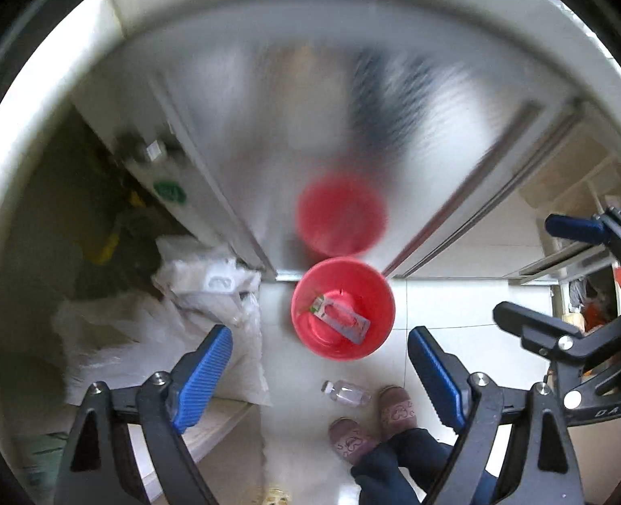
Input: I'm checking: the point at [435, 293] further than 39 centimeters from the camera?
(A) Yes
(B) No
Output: A
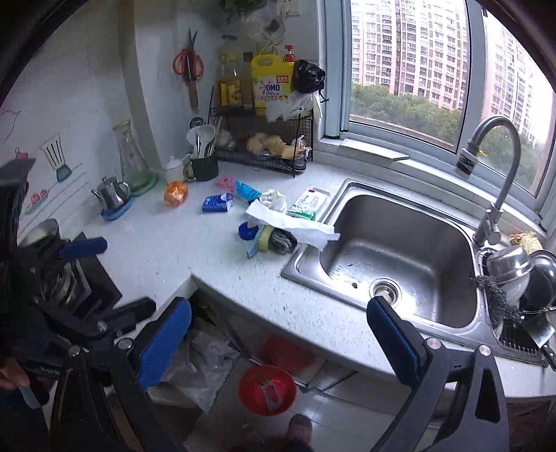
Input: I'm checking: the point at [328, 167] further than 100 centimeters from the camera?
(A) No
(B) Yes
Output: A
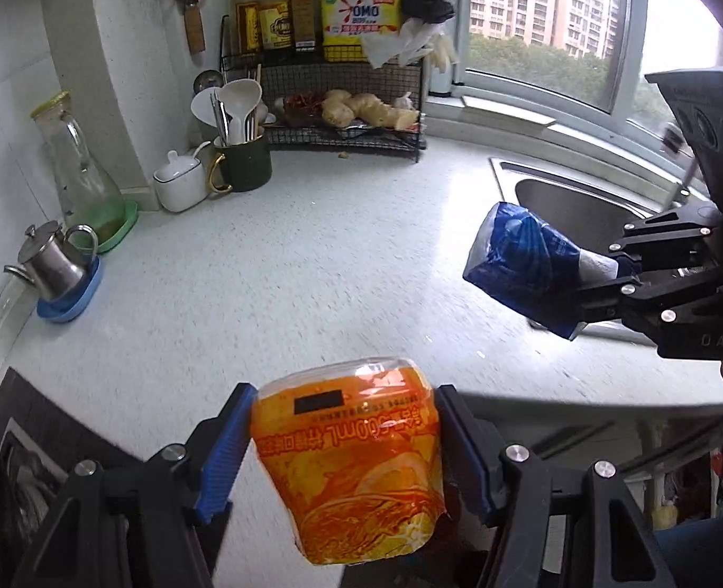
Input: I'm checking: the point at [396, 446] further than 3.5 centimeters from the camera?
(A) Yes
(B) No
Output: A
